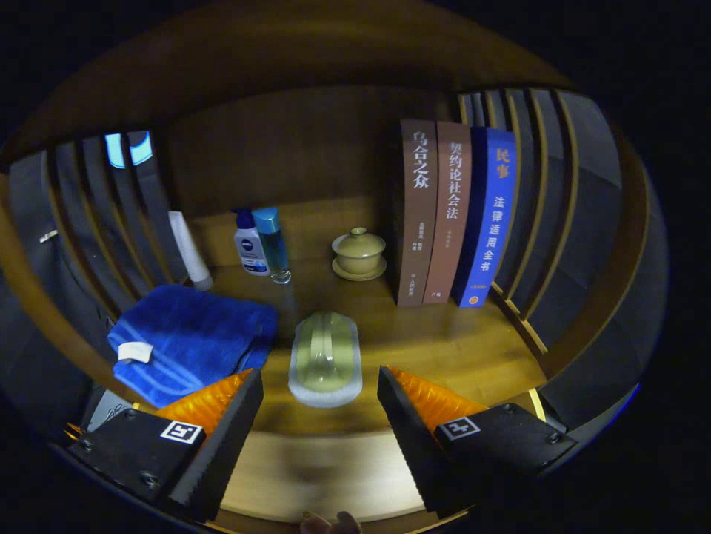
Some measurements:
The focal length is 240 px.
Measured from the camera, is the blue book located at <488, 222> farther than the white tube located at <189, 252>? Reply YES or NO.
NO.
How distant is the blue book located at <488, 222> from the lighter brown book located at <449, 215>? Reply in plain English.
From the lighter brown book located at <449, 215> to the blue book located at <488, 222> it is 4.7cm.
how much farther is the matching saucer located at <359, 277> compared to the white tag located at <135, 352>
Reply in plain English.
From the camera, the matching saucer located at <359, 277> is more distant than the white tag located at <135, 352> by 20.9cm.
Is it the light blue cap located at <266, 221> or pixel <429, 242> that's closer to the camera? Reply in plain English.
In this photo, of the light blue cap located at <266, 221> and pixel <429, 242>, the one closer to the camera is pixel <429, 242>.
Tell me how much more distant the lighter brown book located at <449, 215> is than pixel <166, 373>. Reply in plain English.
How much farther the lighter brown book located at <449, 215> is than pixel <166, 373> from the camera: 8.5cm.
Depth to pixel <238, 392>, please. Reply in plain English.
In this image, the depth of pixel <238, 392> is roughly 9.4cm.
